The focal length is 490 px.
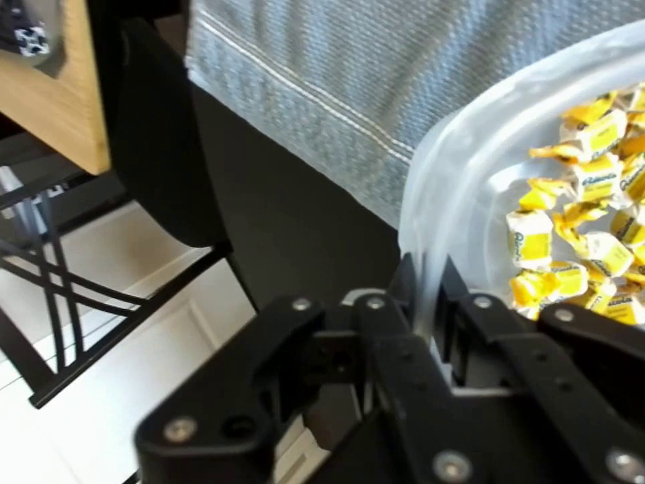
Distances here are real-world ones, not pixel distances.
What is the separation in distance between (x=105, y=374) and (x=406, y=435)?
2193 mm

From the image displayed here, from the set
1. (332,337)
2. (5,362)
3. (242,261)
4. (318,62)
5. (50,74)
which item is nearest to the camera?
(332,337)

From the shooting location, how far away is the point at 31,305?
1781 millimetres

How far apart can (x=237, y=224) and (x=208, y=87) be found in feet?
0.464

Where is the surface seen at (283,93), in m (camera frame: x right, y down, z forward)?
(-0.032, -0.121, 0.401)

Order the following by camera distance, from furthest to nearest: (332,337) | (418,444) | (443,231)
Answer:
(443,231), (332,337), (418,444)

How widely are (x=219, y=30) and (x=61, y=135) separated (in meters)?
0.463

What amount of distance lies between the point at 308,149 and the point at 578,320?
12.47 inches

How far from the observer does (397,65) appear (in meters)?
0.328

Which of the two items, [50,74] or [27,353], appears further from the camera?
[27,353]

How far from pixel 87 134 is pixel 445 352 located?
0.700 metres

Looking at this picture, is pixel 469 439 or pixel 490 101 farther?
pixel 490 101

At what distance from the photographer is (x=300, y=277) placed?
0.499m

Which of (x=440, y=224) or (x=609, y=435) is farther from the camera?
(x=440, y=224)

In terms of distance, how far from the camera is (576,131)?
0.165m

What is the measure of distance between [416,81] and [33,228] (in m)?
1.334

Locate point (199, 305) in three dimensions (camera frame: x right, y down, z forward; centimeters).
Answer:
(-55.1, 28.6, 223.3)

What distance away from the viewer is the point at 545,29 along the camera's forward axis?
0.264 meters

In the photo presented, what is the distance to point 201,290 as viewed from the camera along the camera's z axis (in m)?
2.224

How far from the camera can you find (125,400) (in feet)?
6.846

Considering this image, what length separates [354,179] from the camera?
0.389 metres

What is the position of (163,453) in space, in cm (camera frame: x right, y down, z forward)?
(-2.6, 3.4, 8.0)

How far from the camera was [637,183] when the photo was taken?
180 millimetres
